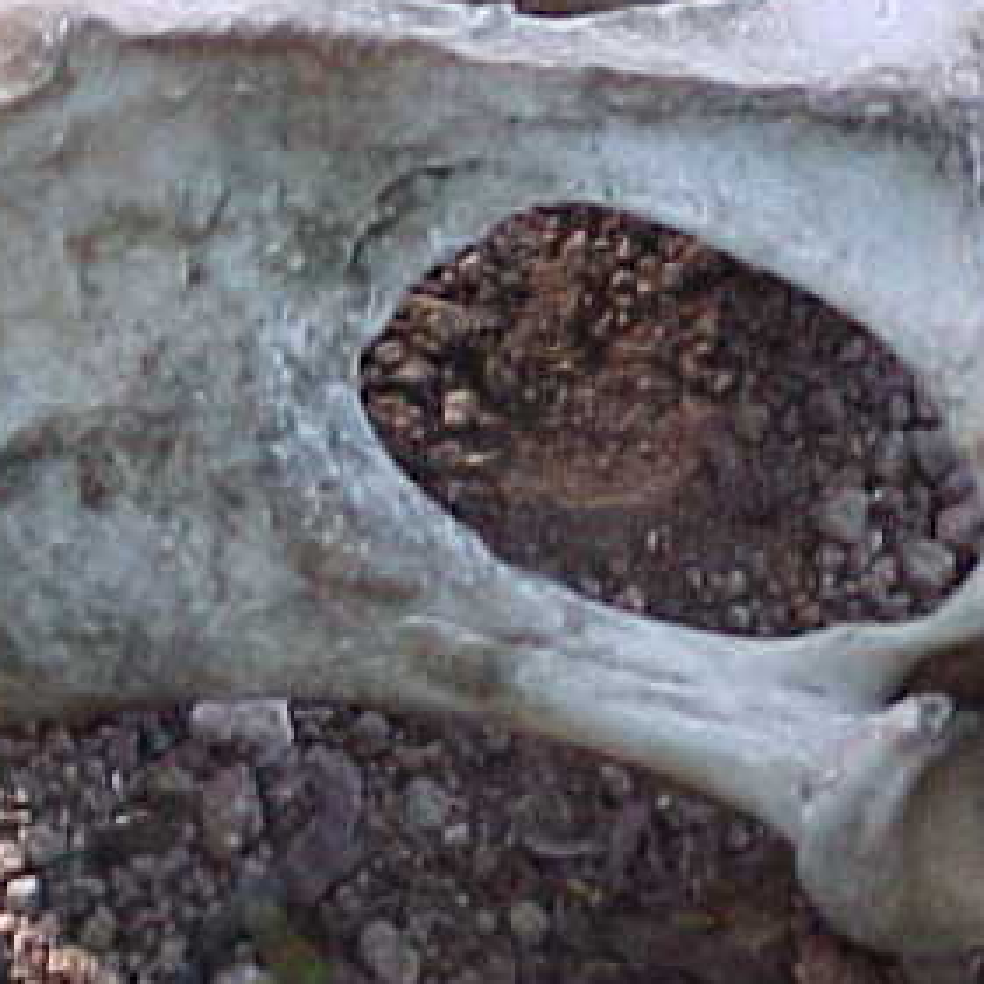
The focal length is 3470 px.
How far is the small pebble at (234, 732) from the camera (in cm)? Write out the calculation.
Edge pixels: (189, 728), (294, 728)
True span ≈ 7.5 cm
Span in pixels = 294 - 189 = 105 px
Depth = focal length · true span / span in pixels = 3470 · 7.5 / 105 = 247.9 cm
